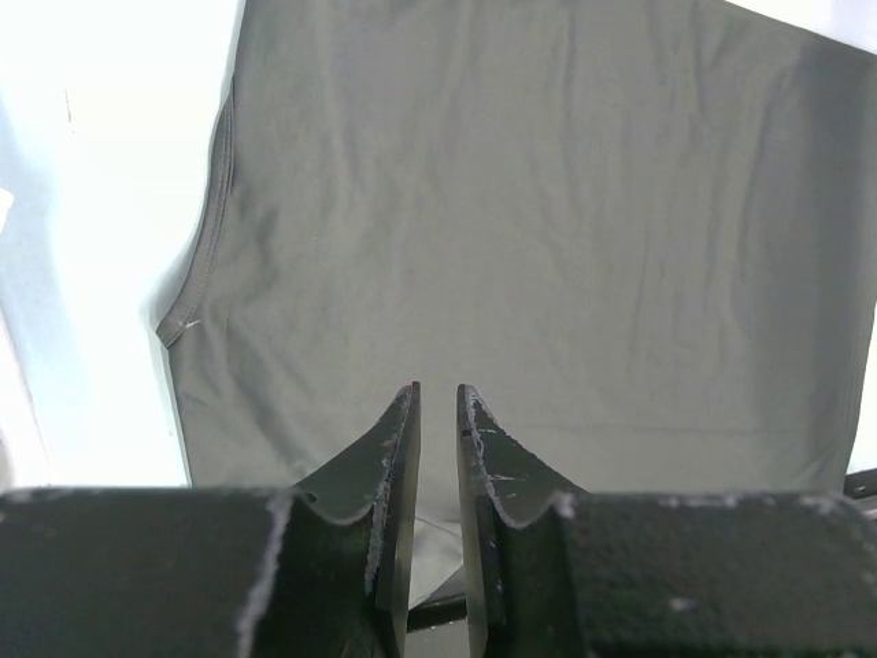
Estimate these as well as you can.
How far should I advance the hand so its fingertips are level with the grey cloth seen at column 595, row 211?
A. 2219 millimeters
B. 505 millimeters
C. 1058 millimeters
D. 241 millimeters
=> D. 241 millimeters
The grey cloth sideways from the fingers: how far?
A. 116 millimeters to the right
B. 116 millimeters to the left
=> A. 116 millimeters to the right
